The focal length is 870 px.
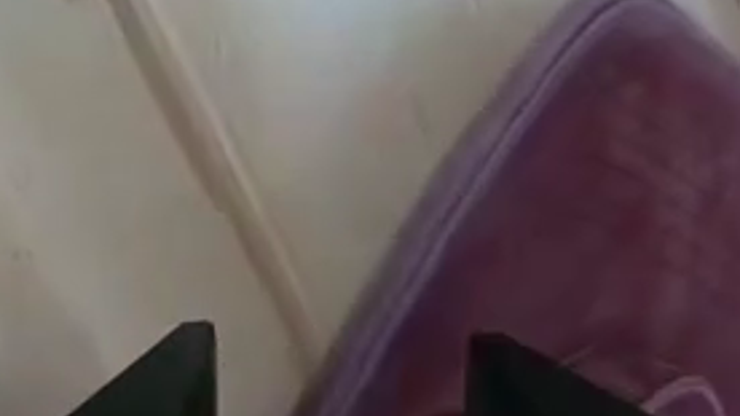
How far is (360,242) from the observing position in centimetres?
18.5

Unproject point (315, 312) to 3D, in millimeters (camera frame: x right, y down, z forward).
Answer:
(-12, 22, 186)

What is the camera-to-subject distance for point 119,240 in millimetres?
175

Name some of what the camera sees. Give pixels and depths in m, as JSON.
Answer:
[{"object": "maroon hat", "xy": [698, 234], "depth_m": 0.194}]

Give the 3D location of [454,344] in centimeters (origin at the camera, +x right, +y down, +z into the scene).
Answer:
(1.7, 2.9, 18.4)

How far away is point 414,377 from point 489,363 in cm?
8.6

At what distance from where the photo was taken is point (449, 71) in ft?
0.594

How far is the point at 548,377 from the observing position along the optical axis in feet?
0.301

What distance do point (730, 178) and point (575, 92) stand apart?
0.132ft

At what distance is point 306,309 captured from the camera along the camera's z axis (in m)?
0.185

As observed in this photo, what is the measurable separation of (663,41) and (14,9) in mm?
131

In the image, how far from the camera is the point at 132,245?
17.5 centimetres

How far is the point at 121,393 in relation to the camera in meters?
0.081

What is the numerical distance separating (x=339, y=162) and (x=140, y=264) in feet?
0.152

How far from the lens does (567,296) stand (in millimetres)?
190
